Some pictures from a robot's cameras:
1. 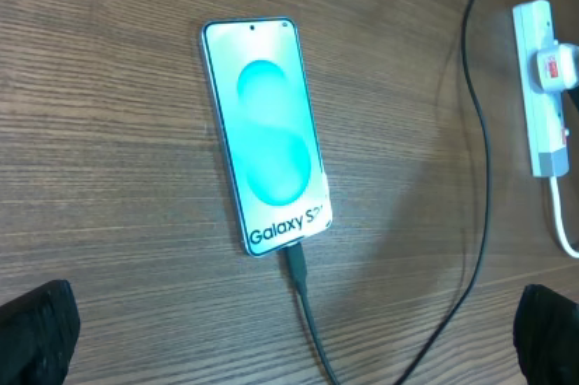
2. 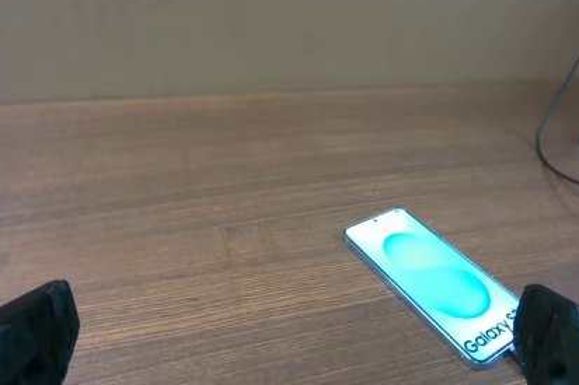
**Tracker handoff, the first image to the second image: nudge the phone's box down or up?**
Down.

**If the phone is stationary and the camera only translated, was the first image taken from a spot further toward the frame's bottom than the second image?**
Yes.

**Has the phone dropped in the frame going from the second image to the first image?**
No.

